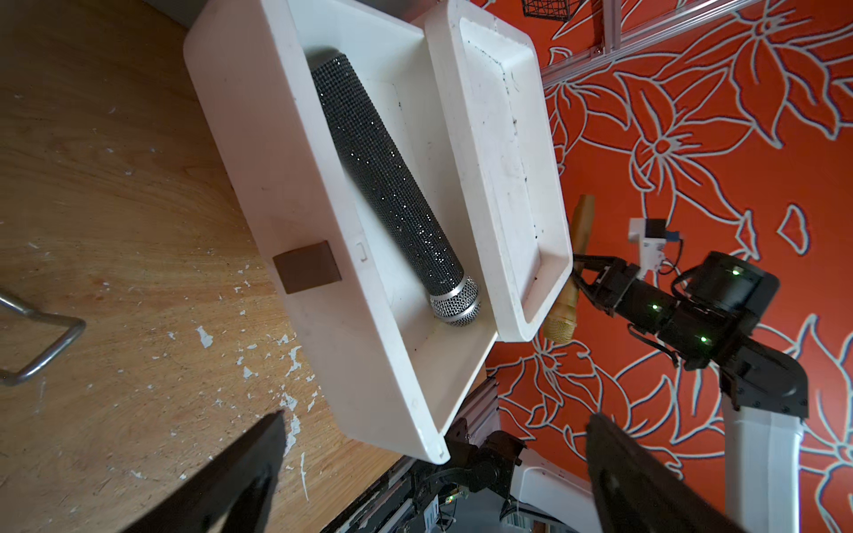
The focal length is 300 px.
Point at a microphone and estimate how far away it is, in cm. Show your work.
Location: (371, 160)
Opposite edges: (369, 203), (413, 178)
Size in the image = √((413 - 369)² + (203 - 178)²) = 51 px
True size ≈ 3.8 cm
Depth = focal length × true size / size in the image = 300 × 3.8 / 51 = 22.4 cm
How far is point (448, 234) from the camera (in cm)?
27.9
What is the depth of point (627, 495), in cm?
7.2
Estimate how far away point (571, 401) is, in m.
0.748
